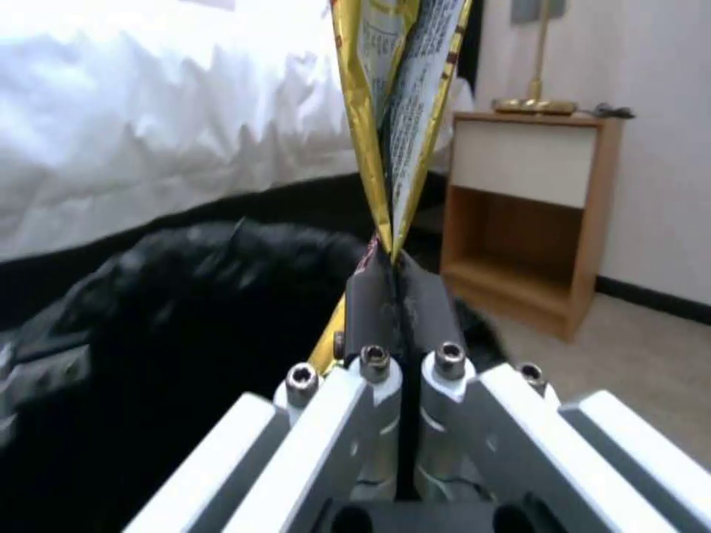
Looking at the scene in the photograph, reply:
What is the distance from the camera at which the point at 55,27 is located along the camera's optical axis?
420 mm

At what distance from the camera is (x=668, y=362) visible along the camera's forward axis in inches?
35.87

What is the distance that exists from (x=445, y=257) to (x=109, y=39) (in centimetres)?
96.4

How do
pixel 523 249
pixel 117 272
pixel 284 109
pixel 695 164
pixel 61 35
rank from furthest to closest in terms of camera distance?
pixel 523 249, pixel 695 164, pixel 284 109, pixel 61 35, pixel 117 272

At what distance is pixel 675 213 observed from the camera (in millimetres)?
1071

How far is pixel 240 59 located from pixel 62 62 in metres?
0.245

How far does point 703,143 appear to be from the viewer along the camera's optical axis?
101.2 centimetres

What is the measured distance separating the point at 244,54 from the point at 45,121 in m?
0.292

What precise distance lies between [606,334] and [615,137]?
1.350ft

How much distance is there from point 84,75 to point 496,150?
92.8 centimetres

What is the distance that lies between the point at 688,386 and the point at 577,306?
260 mm

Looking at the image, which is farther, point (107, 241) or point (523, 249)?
point (523, 249)

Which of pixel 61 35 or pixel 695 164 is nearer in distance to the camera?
pixel 61 35

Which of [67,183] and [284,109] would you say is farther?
[284,109]

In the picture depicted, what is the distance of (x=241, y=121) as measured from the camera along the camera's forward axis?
595 millimetres

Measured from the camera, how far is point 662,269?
1108 millimetres

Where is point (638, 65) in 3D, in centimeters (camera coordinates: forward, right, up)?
(108.2, 86.0, 46.2)

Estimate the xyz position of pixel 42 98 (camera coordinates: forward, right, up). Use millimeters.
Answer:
(410, -356, 146)

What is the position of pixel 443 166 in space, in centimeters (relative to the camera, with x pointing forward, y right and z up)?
(116.5, 28.5, 24.7)

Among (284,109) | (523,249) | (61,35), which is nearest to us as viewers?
(61,35)

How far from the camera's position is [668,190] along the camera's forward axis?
42.35 inches

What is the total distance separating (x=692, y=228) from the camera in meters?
1.052

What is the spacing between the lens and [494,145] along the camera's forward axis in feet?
3.313
